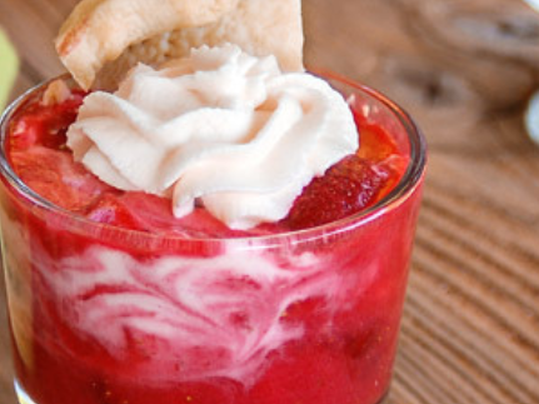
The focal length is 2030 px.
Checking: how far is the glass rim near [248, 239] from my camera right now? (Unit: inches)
Roughly 14.6 inches.
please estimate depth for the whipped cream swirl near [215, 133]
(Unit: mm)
The whipped cream swirl near [215, 133] sits about 393 millimetres away.
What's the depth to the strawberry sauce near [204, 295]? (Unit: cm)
37.5 centimetres or so.
